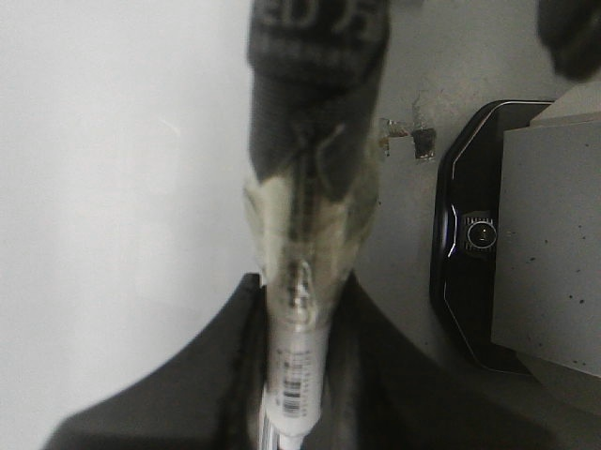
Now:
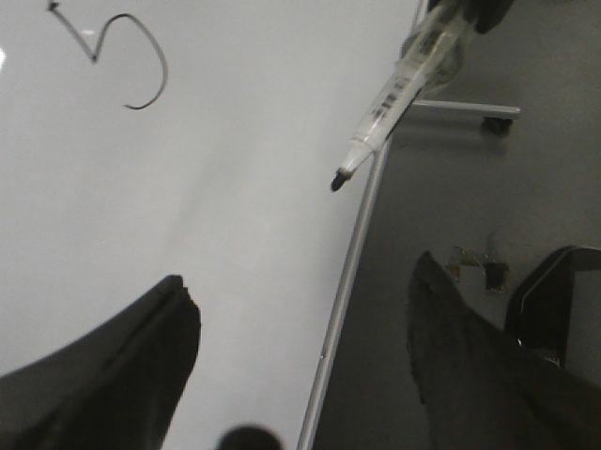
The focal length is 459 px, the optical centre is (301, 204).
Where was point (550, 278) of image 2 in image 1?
[479, 140]
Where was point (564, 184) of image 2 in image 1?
[486, 33]
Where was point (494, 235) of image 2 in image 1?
[419, 101]
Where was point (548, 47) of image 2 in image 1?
out of view
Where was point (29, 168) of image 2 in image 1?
out of view
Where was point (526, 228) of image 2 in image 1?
[450, 87]
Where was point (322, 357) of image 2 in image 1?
hidden
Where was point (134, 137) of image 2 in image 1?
out of view
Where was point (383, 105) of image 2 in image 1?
moved
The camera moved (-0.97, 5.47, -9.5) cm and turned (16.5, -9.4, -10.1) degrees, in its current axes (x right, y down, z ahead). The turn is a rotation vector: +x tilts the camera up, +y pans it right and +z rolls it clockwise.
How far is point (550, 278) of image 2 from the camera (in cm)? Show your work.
Match in image 1: (479, 140)
Lens distortion: small
Corrected for the turn = (479, 140) rotated by (-16.5, 9.4, 10.1) degrees = (573, 316)
Parallax in y = 316 - 278 = 38 px
Pixels from centre = 316 - 204 = 112 px
Depth = (focal length * move down - pixels from centre * move ahead) / parallax = (459 * 5.47 - 112 * (-9.5)) / 38 = (2510.73 - (-1064)) / 38 = 3574.73 / 38 = 94.1 cm
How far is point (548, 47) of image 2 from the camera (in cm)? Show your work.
Match in image 1: out of view, so can't triangulate
Depth by eye: about 122.5 cm
